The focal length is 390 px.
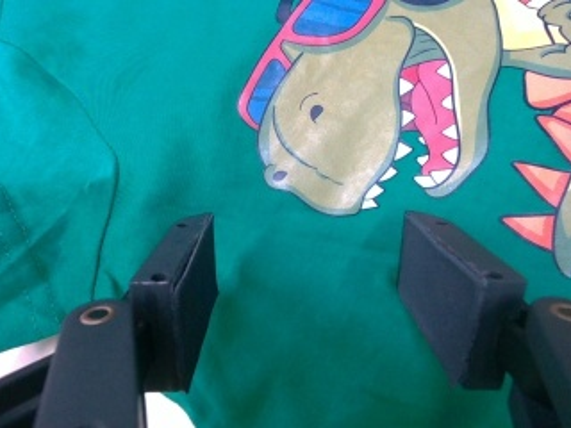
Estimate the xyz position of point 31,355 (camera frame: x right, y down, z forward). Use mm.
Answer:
(-76, 43, 113)

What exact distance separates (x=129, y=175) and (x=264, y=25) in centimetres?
7.4

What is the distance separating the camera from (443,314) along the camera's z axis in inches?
3.17

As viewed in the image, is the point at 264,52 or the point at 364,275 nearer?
the point at 364,275

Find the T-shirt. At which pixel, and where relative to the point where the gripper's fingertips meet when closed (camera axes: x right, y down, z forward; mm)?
(168,134), offset (-52, -38, 32)

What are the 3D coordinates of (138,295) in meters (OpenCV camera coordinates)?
(-0.027, 0.015, 0.071)

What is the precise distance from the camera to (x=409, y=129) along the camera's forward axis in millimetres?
128

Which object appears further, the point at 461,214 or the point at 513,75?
the point at 513,75

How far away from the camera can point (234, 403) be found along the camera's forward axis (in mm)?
97

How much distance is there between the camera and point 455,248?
8.0 centimetres

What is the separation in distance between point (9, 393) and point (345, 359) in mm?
71

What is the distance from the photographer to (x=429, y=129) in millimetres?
126

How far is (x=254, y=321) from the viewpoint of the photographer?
0.10m

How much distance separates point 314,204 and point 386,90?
51 millimetres

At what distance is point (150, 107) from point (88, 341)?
112mm

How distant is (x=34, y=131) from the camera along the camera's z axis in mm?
162

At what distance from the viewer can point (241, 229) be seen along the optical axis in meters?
0.12
